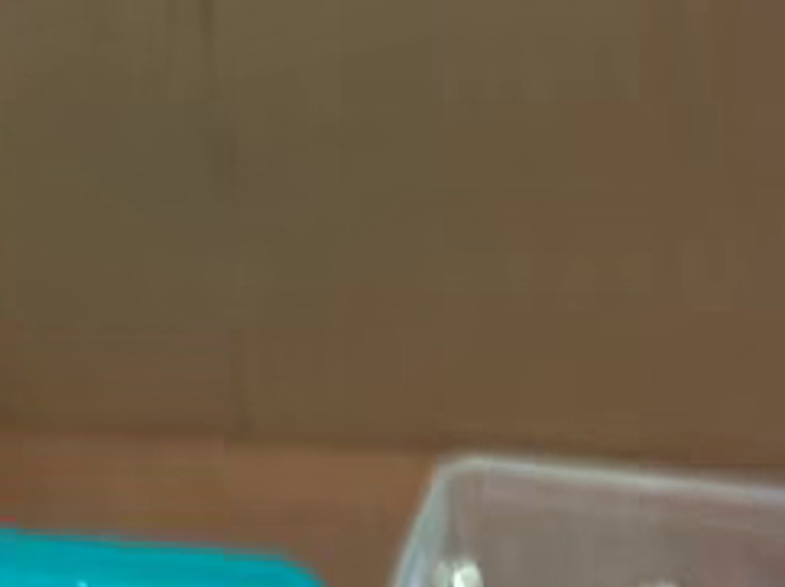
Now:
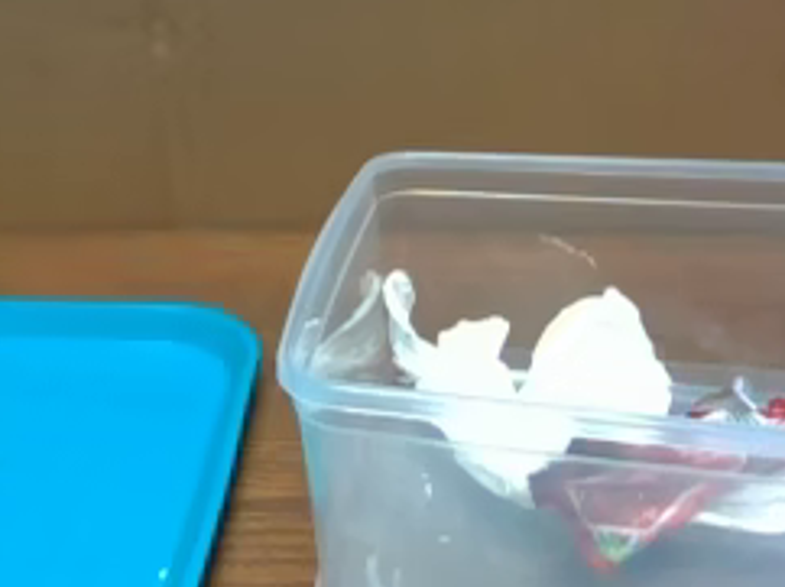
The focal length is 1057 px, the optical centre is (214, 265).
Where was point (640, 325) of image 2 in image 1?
out of view
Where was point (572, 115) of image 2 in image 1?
[633, 356]
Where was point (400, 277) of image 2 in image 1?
[468, 568]
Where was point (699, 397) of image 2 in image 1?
out of view
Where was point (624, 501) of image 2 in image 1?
out of view
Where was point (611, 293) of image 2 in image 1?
out of view
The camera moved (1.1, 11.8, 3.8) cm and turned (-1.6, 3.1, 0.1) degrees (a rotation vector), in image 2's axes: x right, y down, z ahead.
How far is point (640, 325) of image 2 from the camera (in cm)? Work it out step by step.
Match in image 1: out of view, so can't triangulate
Depth: about 43.2 cm
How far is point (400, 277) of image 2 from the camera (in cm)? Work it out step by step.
Match in image 1: (468, 568)
Lens distortion: small
With the camera's turn undone = (468, 568) rotated by (1.6, -3.1, -0.1) degrees = (407, 533)
Shift in y = 533 - 277 = 256 px
Pixels from centre = 533 - 265 = 268 px
Depth = (focal length * move down - pixels from centre * move ahead) / shift = (1057 * 11.8 - 268 * 3.8) / 256 = (12472.6 - 1018.4) / 256 = 11454.2 / 256 = 44.7 cm
